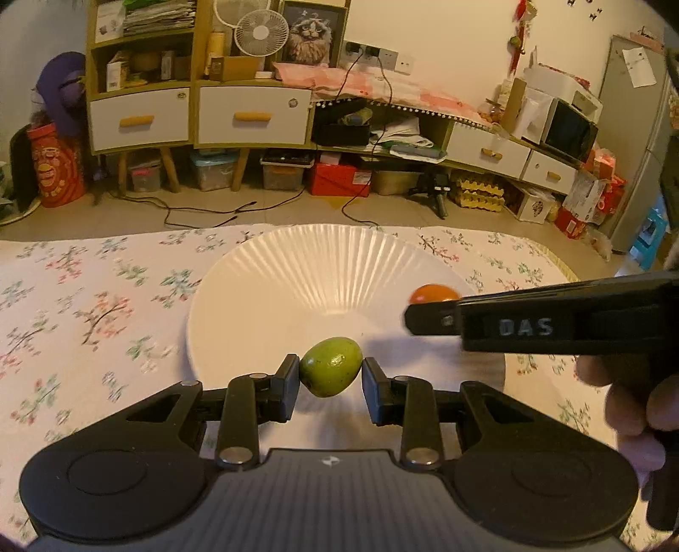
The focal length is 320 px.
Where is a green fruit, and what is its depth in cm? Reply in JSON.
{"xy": [331, 364], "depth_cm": 14.2}
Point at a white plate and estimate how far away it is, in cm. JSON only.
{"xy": [291, 288], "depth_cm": 24.2}
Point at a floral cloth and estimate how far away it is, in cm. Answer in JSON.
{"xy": [93, 315], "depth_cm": 20.3}
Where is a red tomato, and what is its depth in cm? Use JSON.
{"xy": [432, 292], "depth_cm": 17.9}
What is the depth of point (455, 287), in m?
0.244
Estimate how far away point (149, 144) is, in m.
0.843
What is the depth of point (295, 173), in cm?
108.6
